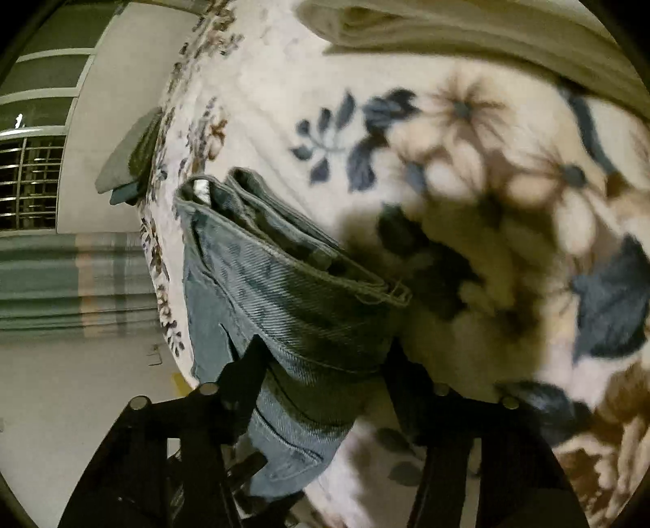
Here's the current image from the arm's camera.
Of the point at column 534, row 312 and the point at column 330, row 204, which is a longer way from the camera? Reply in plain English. The point at column 330, row 204 is the more distant one.
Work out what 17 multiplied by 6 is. 17 multiplied by 6 is 102.
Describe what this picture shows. A black two-fingered gripper is reaching around folded blue denim jeans on a bed covered with a cream floral blanket, with a window and a striped curtain off to the left.
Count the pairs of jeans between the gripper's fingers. One pair
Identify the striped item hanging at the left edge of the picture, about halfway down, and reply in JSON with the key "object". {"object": "curtain"}
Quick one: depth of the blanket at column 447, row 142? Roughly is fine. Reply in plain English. Close to 9cm.
